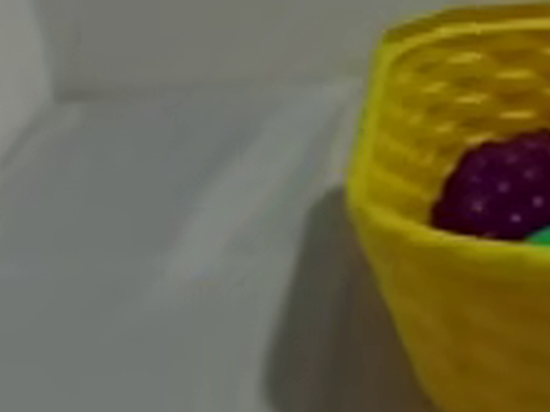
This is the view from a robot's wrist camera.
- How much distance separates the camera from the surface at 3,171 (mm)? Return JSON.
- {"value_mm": 668}
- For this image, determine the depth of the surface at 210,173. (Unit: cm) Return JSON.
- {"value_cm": 60.2}
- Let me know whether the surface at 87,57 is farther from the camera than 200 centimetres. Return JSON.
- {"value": false}
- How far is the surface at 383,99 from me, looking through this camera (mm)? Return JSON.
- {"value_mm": 415}
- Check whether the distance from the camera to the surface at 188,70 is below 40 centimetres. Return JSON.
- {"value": false}
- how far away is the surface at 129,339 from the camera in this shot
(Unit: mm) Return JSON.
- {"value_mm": 467}
